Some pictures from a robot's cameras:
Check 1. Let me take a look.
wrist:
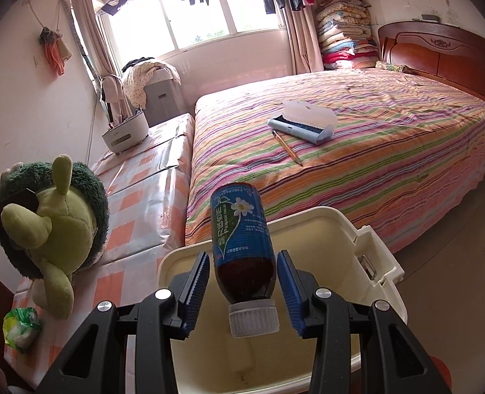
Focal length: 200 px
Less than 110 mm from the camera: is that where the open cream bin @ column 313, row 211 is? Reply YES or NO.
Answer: NO
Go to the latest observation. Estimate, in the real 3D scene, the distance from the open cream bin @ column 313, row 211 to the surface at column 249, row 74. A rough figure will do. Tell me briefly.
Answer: Close to 2700 mm.
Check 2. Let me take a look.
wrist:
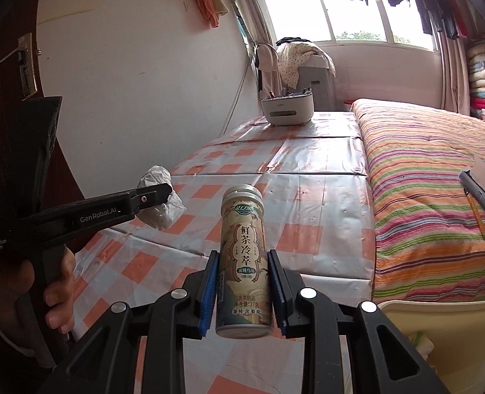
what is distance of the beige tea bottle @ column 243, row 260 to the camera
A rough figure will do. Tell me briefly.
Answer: About 94 mm.
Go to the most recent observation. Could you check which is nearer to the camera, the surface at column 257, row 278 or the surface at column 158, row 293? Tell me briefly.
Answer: The surface at column 257, row 278 sits closer.
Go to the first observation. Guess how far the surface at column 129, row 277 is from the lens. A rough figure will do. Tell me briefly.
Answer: It's roughly 215 mm from the lens.
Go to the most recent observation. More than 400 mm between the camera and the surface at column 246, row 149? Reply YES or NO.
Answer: YES
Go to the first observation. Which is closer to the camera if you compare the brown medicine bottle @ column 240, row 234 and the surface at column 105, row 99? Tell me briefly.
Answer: Looks like the brown medicine bottle @ column 240, row 234.
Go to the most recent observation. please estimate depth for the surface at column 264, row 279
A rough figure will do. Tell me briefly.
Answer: That's 92 mm.
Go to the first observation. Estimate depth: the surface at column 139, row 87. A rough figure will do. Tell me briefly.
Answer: Maybe 1641 mm.
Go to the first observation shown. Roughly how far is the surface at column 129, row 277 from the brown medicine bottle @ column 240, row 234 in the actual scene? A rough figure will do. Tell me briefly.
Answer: It's about 189 mm.
